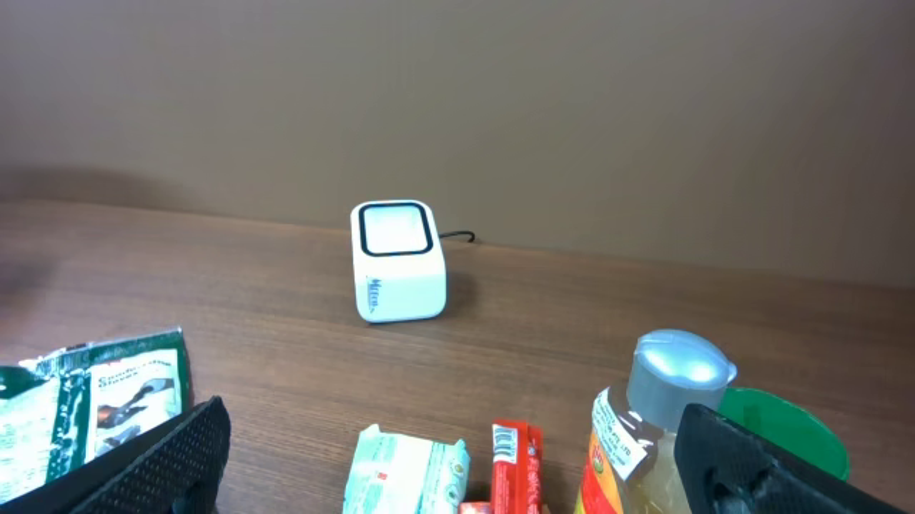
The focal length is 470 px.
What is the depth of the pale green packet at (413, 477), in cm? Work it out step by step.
Actual span: about 6.8 cm
Edges: (352, 467), (465, 486)
Apparent span = sqrt((465 - 352)^2 + (486 - 467)^2) = 115 px
Distance from the camera = focal length * actual span / apparent span = 470 * 6.8 / 115 = 27.8 cm
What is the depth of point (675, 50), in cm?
49.9
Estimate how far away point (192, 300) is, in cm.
49.4
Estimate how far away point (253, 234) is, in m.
0.656
